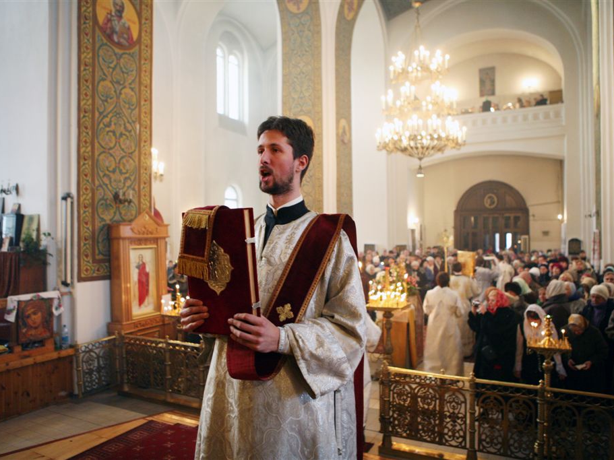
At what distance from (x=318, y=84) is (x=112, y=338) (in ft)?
20.9

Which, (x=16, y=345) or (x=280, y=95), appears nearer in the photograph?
(x=16, y=345)

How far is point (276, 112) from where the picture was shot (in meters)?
18.5

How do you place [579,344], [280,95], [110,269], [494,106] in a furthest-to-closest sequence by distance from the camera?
[494,106] > [280,95] > [110,269] > [579,344]

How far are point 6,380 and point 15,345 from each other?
0.39 m

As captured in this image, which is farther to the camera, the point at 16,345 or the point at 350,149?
the point at 350,149

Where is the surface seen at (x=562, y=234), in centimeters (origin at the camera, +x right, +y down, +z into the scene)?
(1061, 17, 1942)

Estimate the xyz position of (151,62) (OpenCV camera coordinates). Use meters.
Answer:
(-2.41, -2.60, 7.13)

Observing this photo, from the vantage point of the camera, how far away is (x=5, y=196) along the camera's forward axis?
6.22 meters

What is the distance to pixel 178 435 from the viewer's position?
449 centimetres

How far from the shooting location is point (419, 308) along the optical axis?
8.28m

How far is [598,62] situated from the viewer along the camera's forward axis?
33.7 ft

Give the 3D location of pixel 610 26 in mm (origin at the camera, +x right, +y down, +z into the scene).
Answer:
(5059, -3397, 7813)

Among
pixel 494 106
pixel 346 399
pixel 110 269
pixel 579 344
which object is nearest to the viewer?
pixel 346 399

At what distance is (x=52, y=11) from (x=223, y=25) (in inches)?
434

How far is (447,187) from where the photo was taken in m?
24.7

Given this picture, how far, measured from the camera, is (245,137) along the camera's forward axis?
17307 mm

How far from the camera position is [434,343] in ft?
22.3

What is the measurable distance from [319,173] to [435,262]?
4.76 meters

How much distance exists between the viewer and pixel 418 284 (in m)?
11.7

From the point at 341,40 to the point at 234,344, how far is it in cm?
982

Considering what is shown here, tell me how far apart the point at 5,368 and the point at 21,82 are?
3.67 metres

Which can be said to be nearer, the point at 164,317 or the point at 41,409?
the point at 41,409
